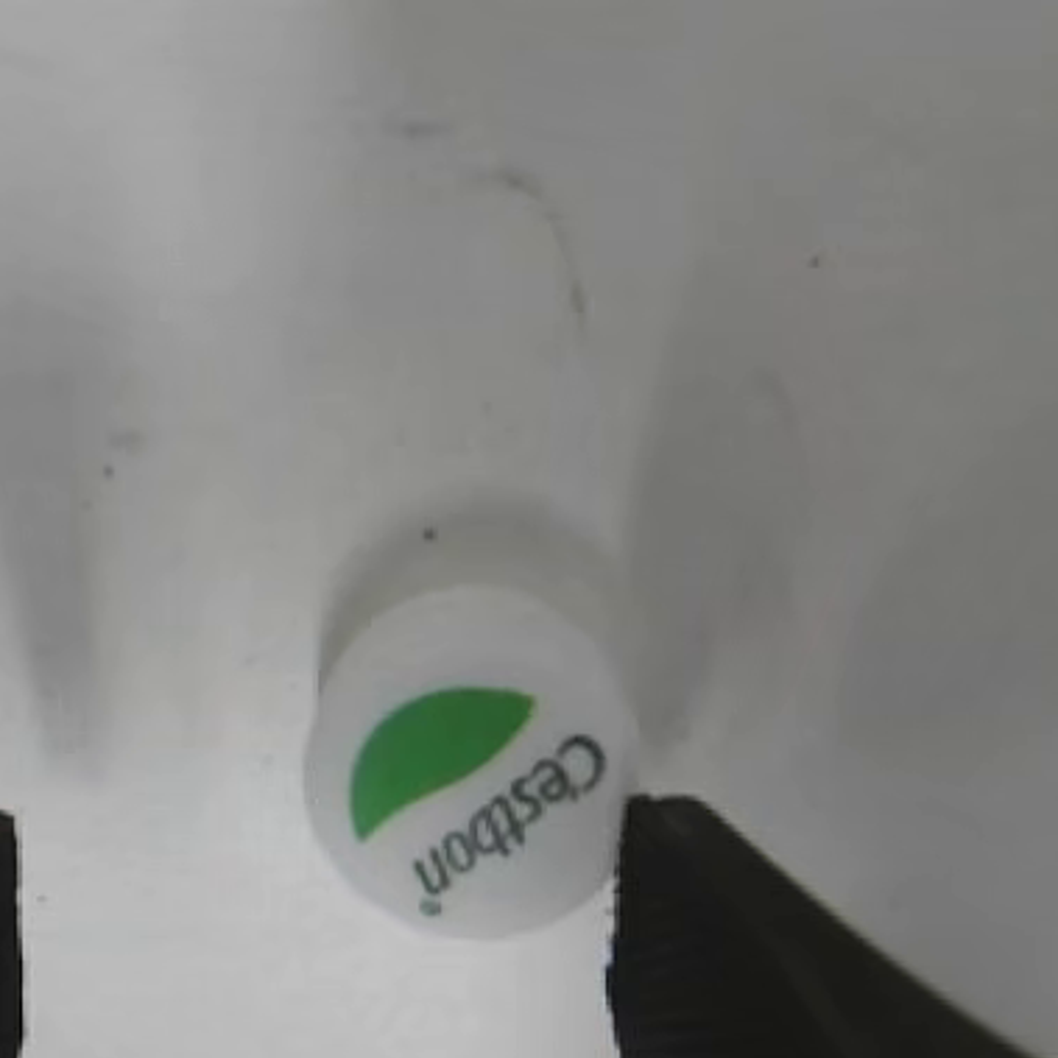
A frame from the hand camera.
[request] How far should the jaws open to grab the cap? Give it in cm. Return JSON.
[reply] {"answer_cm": 2.8}
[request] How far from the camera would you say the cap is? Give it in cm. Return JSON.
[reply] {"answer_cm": 11.7}
